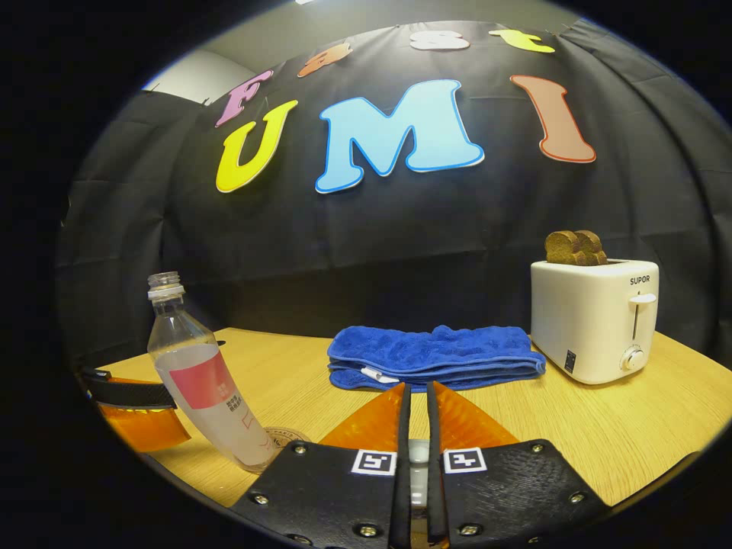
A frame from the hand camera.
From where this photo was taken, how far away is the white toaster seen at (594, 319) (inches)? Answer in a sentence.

The camera is separated from the white toaster seen at (594, 319) by 6.1 inches.

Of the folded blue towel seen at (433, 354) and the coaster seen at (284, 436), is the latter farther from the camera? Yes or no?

no

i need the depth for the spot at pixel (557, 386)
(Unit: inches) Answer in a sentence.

The spot at pixel (557, 386) sits 7.4 inches from the camera.

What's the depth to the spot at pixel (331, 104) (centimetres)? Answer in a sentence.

The depth of the spot at pixel (331, 104) is 47.7 centimetres.

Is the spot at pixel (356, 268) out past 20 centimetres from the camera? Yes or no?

yes

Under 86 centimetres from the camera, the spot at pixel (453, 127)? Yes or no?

yes

